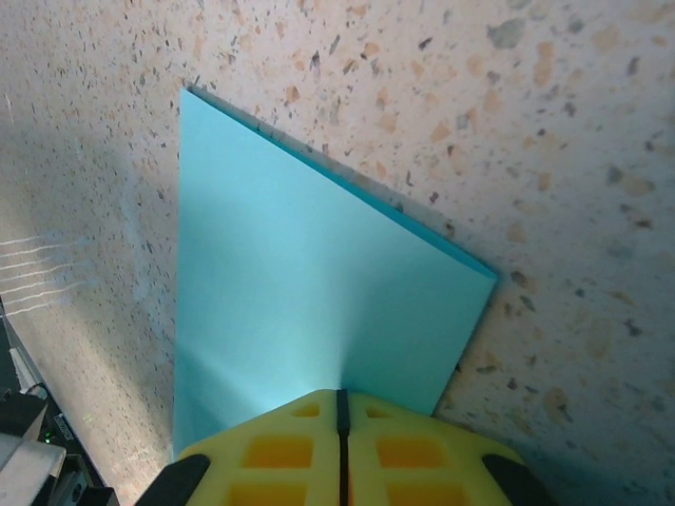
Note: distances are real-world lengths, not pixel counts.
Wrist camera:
The distance of the spot at pixel 391,270 from the spot at pixel 439,266 is about 0.010 m.
As far as I can tell, the spot at pixel 468,336 is 0.067 m from the camera.
The spot at pixel 310,245 has a depth from the camera of 0.088 m.
The distance from the camera to the spot at pixel 179,424 is 0.175 m.
The 3D distance between the spot at pixel 179,424 and the spot at pixel 310,245 comes to 0.130 m.
As far as I can tell, the spot at pixel 363,451 is 0.063 m from the camera.
As far as I can tell, the spot at pixel 391,270 is 0.074 m from the camera.
The spot at pixel 185,81 lies at a distance from the spot at pixel 468,336 of about 0.095 m.
